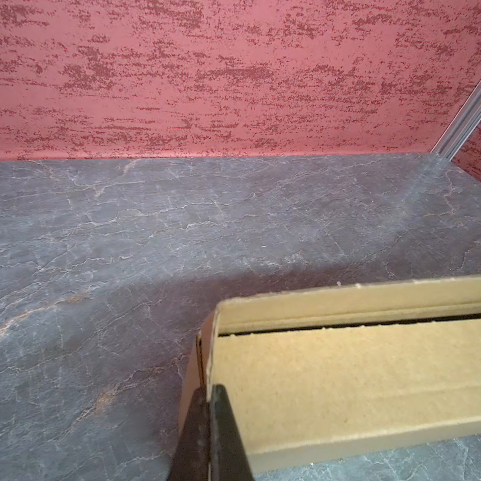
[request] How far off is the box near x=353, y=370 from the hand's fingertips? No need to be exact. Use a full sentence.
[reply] Distance from the claw tips to the box is estimated at 6 cm.
